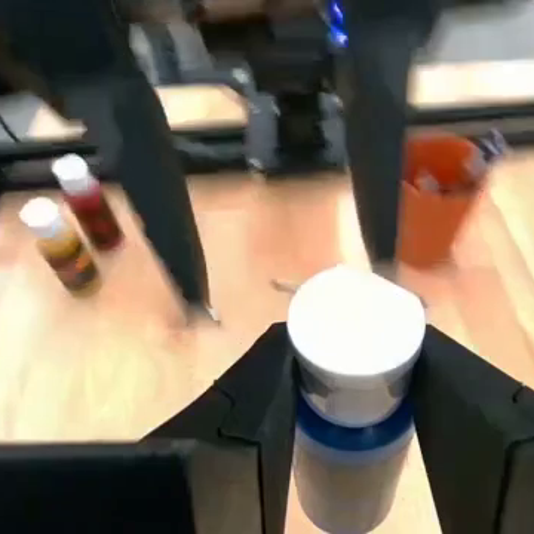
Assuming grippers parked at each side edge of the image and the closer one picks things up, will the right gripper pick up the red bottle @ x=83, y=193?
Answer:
no
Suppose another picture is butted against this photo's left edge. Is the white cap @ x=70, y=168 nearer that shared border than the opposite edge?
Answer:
yes
